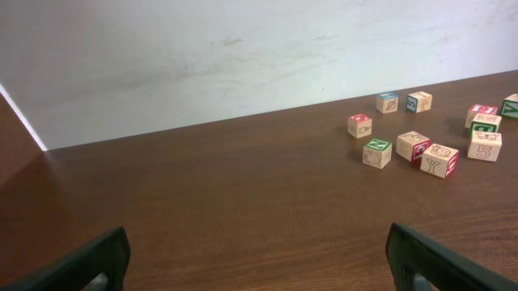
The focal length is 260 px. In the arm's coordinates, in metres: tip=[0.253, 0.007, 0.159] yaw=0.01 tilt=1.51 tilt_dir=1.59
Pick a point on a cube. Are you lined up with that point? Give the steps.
Cube: at (439, 160)
Where the gripper would land, going straight down: below the picture
Gap right in the picture: about 0.211 m
Gap up in the picture: about 0.214 m
Picture right, in the arm's axes = (cos(yaw), sin(yaw)) = (cos(0.01), sin(0.01)) = (1.000, 0.010)
Picture up, in the arm's axes = (-sin(yaw), cos(yaw)) = (-0.010, 1.000)
Move = gap right * picture right + gap up * picture up = 0.211 * (1.000, 0.010) + 0.214 * (-0.010, 1.000) = (0.209, 0.216) m
New position = tip + move = (0.253, 0.007) + (0.209, 0.216) = (0.462, 0.223) m
Distance to move = sqrt(0.209^2 + 0.216^2) = 0.301 m
Lined up (within 0.02 m)? 0.301 >= 0.02, so no
